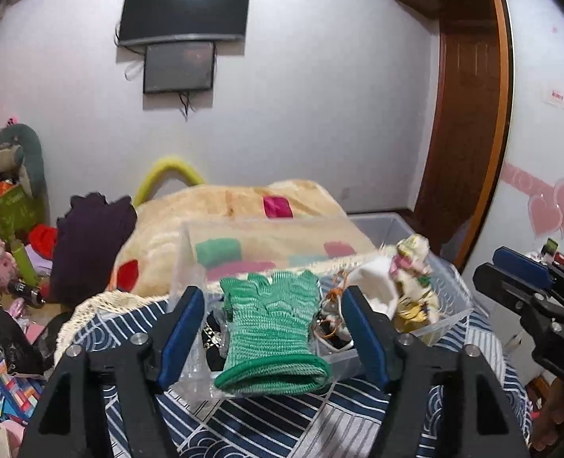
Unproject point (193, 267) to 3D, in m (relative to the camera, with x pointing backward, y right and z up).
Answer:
(-0.245, -0.093, -0.041)

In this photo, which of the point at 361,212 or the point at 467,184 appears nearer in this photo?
the point at 467,184

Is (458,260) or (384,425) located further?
(458,260)

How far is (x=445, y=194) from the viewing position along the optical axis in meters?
1.748

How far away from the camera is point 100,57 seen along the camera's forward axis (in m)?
0.821

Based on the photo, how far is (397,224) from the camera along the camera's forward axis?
0.914 feet

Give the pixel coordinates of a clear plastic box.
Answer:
(448, 308)

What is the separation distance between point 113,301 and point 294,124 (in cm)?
146.5

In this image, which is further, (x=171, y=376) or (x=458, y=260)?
(x=458, y=260)

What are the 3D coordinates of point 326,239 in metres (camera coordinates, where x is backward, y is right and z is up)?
(-0.285, 0.052, -0.012)

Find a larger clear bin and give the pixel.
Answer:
[273, 245]

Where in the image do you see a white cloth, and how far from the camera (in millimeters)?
[373,284], 181 millimeters

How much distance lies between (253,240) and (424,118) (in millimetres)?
2265

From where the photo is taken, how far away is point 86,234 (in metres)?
0.508

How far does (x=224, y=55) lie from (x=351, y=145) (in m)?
1.080

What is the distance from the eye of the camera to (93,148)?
1.066 m

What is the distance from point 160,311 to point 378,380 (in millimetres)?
232

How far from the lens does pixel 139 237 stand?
55.0 cm

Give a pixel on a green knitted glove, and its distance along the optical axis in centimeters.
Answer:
(273, 328), 13.0 centimeters

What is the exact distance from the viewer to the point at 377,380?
2.56 inches

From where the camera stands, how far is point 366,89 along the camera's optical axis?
148.7 centimetres

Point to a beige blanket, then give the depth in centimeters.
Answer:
[233, 209], 69.4 centimeters
